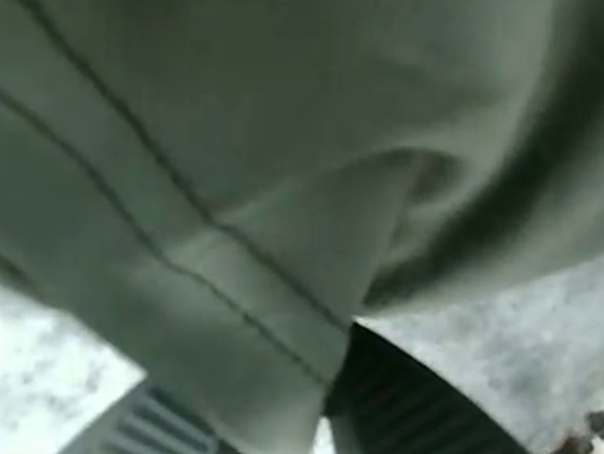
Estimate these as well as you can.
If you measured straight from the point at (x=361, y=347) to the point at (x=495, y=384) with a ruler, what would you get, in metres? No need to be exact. 0.10 m
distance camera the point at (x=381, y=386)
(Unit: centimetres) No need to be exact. 11 cm
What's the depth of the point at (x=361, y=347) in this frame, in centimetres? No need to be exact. 12 cm
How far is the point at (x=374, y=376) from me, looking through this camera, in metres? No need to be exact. 0.11 m
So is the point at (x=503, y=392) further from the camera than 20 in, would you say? no
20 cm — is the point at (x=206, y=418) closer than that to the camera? yes
